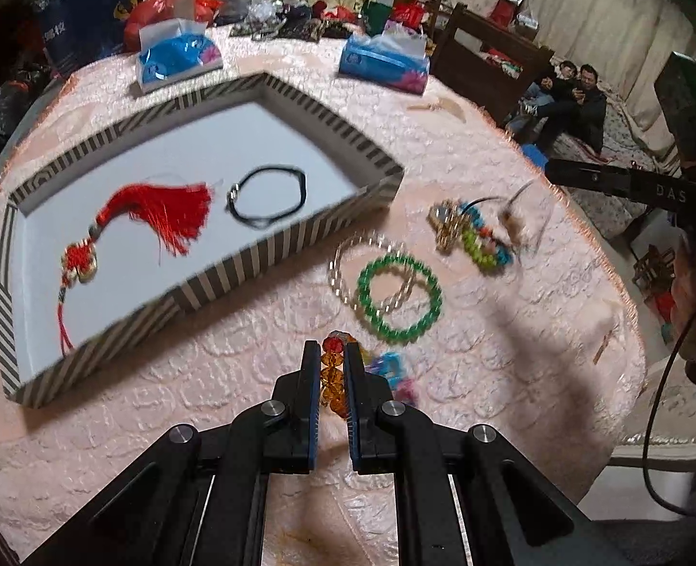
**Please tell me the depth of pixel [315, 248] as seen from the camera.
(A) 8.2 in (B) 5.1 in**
A

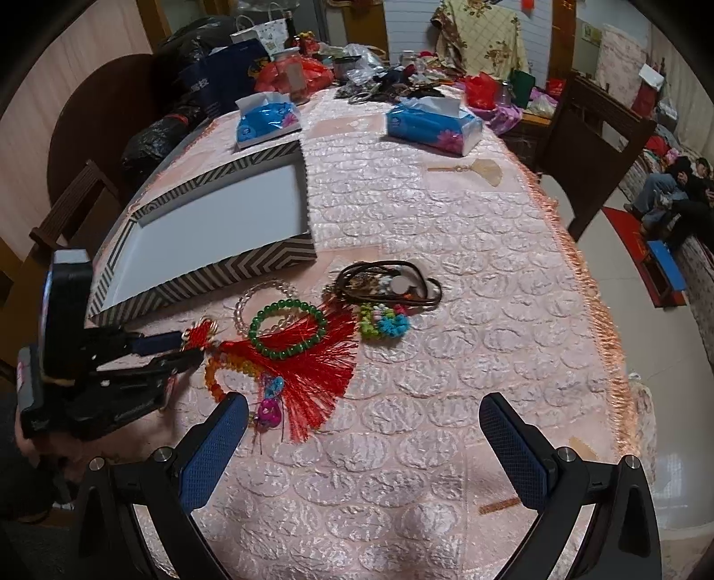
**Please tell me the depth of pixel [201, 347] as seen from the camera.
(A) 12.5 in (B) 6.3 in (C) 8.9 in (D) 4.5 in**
C

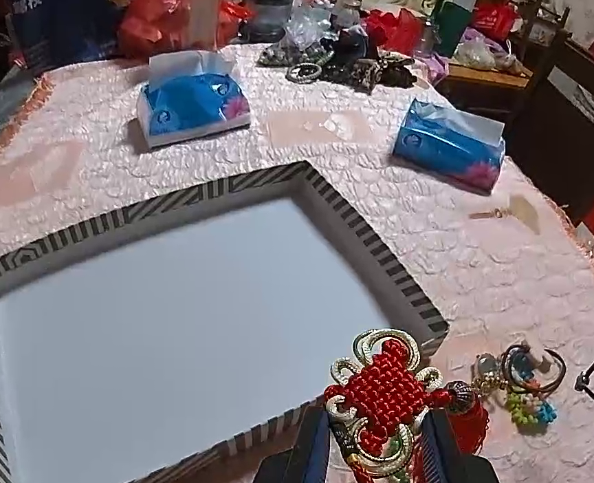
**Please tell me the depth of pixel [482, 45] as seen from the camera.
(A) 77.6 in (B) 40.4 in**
A

